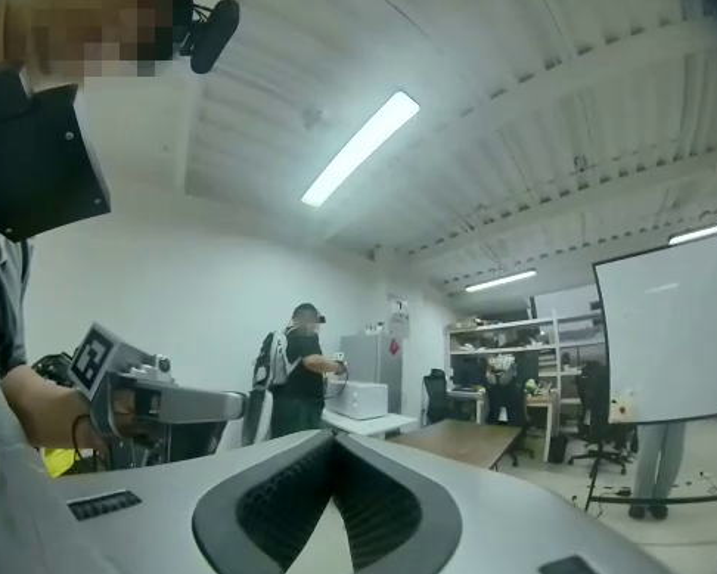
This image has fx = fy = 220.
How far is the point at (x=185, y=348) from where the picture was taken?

Roughly 183.4 centimeters

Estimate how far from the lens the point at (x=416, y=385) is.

Roughly 381.1 centimeters

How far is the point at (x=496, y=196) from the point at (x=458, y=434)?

Roughly 286.8 centimeters

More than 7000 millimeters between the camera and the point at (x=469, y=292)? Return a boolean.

False

